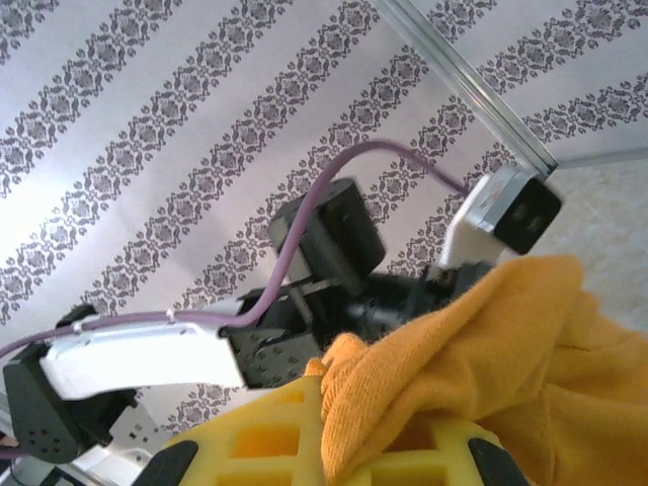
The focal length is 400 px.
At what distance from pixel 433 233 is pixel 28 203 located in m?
0.750

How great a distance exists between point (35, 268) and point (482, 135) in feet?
2.891

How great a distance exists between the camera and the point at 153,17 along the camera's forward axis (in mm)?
685

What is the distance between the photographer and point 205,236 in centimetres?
74.2

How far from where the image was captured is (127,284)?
0.729 meters

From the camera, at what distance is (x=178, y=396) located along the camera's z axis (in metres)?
0.758

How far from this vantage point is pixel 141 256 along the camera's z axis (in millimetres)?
728

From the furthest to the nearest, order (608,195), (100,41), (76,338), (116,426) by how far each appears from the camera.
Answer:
(100,41)
(608,195)
(116,426)
(76,338)

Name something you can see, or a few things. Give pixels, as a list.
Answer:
- cloth (525,334)

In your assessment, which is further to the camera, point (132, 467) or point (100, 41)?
point (100, 41)

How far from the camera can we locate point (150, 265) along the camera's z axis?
73.2cm

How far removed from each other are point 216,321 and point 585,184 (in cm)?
63.1

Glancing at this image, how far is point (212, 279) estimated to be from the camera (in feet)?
2.469

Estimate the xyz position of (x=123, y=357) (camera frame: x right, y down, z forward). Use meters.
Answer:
(-0.168, 0.092, 0.329)

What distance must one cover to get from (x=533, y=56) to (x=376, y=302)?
1.897 ft

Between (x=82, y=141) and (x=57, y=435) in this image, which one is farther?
(x=82, y=141)

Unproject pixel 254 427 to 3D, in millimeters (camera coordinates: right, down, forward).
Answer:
(-12, 32, 70)

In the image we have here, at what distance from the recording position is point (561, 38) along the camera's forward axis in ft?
1.864
